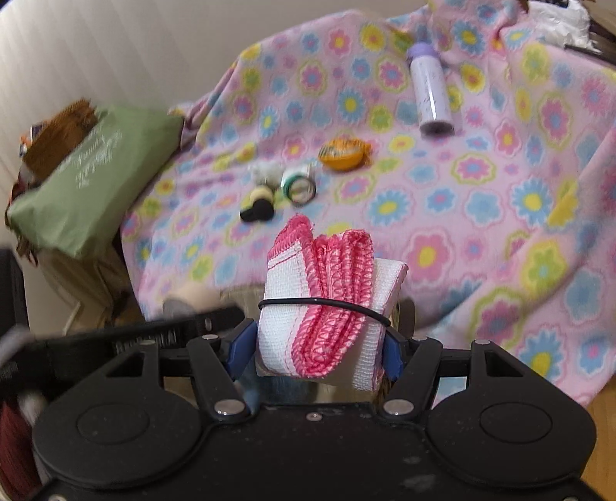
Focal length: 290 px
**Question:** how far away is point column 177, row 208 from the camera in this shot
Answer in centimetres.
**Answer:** It's roughly 61.2 cm from the lens.

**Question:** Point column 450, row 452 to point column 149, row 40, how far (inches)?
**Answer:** Roughly 36.6 in in a straight line.

